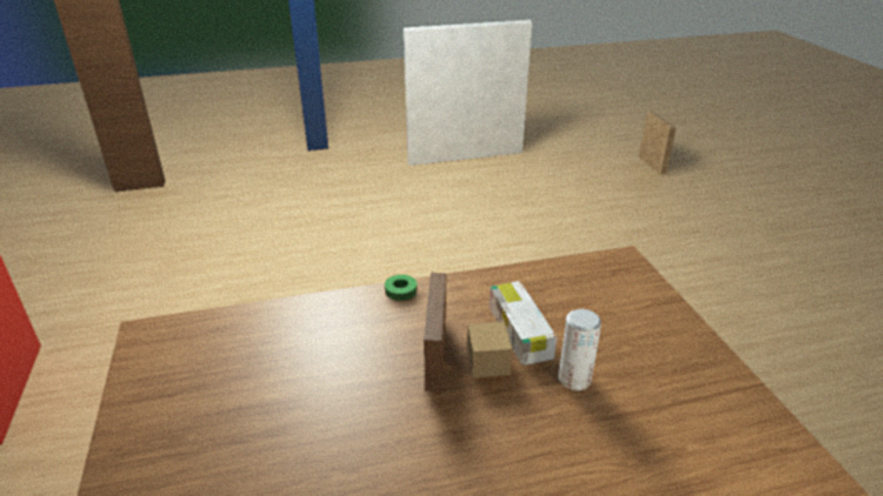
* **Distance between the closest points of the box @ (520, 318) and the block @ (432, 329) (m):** 0.09
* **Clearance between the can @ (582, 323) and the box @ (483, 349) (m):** 0.08
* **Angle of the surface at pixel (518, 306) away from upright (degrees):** 90
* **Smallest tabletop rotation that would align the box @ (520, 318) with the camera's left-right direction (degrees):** 74
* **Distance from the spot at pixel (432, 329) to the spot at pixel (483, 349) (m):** 0.10
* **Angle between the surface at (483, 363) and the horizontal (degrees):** 90
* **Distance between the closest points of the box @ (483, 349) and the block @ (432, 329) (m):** 0.04
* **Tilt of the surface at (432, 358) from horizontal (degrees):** 90
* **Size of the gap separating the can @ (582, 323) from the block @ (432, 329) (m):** 0.19
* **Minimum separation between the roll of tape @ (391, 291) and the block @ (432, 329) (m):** 0.08
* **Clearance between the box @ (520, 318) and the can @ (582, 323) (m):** 0.03
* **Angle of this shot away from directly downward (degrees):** 57
